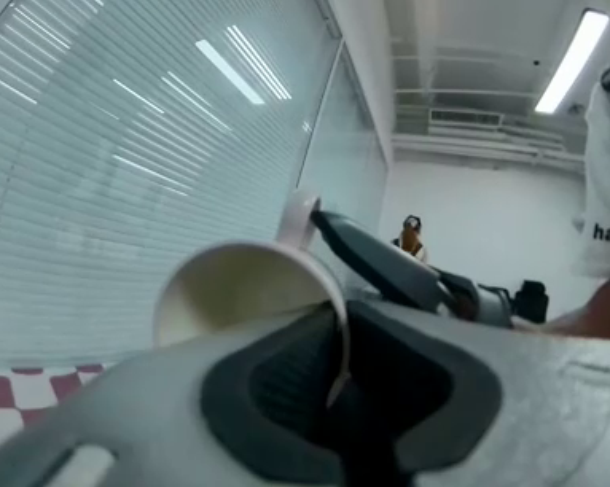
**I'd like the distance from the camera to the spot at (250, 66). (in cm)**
About 65.5 cm.

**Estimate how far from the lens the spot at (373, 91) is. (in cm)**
Its depth is about 172.5 cm.

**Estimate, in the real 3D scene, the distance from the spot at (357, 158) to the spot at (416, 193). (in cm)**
I'd say 162.7 cm.

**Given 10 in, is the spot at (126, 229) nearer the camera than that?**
No

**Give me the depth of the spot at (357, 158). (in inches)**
That's 70.3 in.

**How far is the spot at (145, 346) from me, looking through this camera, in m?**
That's 0.601 m.

